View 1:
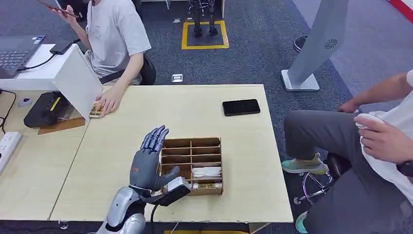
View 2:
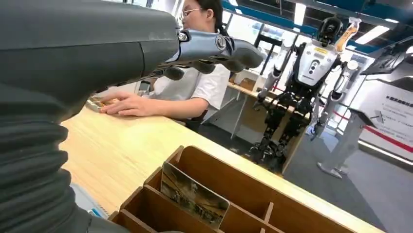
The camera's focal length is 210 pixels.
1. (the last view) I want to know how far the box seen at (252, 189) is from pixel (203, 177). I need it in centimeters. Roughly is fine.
Around 5 cm.
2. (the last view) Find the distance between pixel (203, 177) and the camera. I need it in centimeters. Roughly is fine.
Around 20 cm.
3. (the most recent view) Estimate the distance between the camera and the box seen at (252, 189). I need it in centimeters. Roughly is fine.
Around 19 cm.
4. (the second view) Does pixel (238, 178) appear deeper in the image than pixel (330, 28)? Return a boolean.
False
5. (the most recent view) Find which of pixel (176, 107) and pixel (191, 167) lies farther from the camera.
Pixel (176, 107).
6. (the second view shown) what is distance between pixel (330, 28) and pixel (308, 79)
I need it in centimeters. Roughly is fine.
Around 46 cm.
